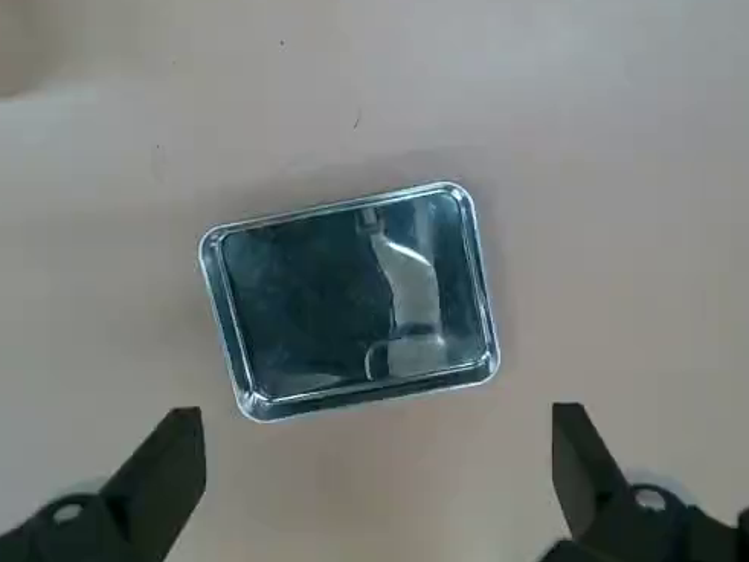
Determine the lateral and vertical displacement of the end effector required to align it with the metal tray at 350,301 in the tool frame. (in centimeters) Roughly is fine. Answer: Go 6 centimeters left and 9 centimeters down.
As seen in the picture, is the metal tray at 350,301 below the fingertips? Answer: No.
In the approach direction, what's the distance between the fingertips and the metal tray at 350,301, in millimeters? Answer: 419 millimeters.
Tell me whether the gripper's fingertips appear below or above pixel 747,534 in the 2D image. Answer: The gripper's fingertips appear above pixel 747,534 in the 2D image.
